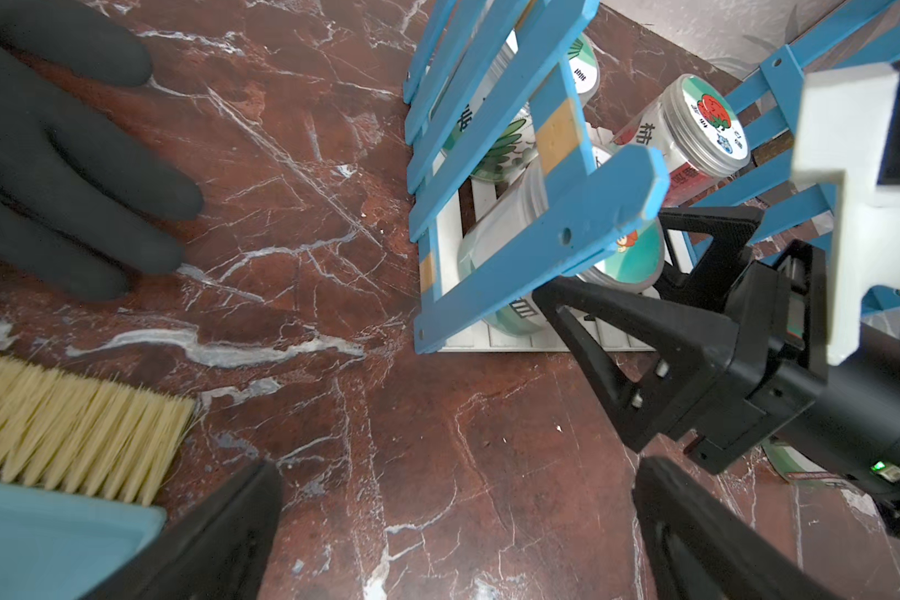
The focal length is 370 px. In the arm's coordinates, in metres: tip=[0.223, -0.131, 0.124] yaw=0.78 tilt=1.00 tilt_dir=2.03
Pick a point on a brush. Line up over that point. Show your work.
Brush: pixel (34, 426)
Spot straight below the gripper: (355, 469)
Error right in the picture ≈ -0.125 m
Error up in the picture ≈ 0.014 m
Picture right, in the arm's axes = (cos(yaw), sin(yaw)) = (cos(0.78), sin(0.78)) = (0.711, 0.703)
Picture up, in the arm's axes = (-sin(yaw), cos(yaw)) = (-0.703, 0.711)
Move = error right × picture right + error up × picture up = -0.125 × (0.711, 0.703) + 0.014 × (-0.703, 0.711) = (-0.099, -0.078) m
New position = tip + move = (0.223, -0.131) + (-0.099, -0.078) = (0.124, -0.209) m
Length of the move = √((-0.099)² + (-0.078)²) = 0.126 m
Already lined up (within 0.02 m)? 0.126 ≥ 0.02, so no
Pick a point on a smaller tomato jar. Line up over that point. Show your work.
Smaller tomato jar: pixel (688, 123)
Spot straight below the gripper: (355, 469)
Error right in the picture ≈ 0.199 m
Error up in the picture ≈ 0.214 m
Picture right, in the arm's axes = (cos(yaw), sin(yaw)) = (cos(0.78), sin(0.78)) = (0.711, 0.703)
Picture up, in the arm's axes = (-sin(yaw), cos(yaw)) = (-0.703, 0.711)
Move = error right × picture right + error up × picture up = 0.199 × (0.711, 0.703) + 0.214 × (-0.703, 0.711) = (-0.009, 0.292) m
New position = tip + move = (0.223, -0.131) + (-0.009, 0.292) = (0.214, 0.161) m
Length of the move = √((-0.009)² + 0.292²) = 0.292 m
Already lined up (within 0.02 m)? 0.292 ≥ 0.02, so no
